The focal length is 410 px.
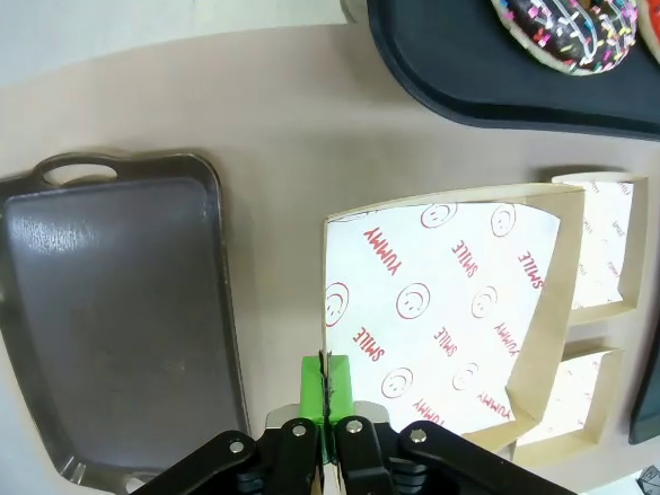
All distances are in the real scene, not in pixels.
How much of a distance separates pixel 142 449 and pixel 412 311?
1.345 ft

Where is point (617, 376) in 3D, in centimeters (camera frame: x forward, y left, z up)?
(39.7, -35.5, -15.7)

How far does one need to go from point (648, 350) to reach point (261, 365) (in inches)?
18.58

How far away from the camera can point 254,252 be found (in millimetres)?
356

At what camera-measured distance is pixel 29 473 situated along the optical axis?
43.0 centimetres

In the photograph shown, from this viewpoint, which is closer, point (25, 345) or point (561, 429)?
point (25, 345)

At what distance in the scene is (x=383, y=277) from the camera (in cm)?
15.3

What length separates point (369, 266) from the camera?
0.150m

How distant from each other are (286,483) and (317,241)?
0.923 feet

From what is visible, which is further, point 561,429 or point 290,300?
point 561,429

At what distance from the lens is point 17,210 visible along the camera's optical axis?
339 millimetres

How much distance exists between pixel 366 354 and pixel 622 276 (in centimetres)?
37.4

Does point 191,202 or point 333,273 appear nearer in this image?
point 333,273

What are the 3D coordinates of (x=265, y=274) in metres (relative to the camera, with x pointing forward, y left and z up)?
(0.361, 0.057, -0.024)

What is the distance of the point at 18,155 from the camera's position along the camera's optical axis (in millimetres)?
328

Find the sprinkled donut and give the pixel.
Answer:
(562, 18)

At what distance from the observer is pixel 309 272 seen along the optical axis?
36.2 centimetres

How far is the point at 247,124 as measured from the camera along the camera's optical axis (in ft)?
1.086
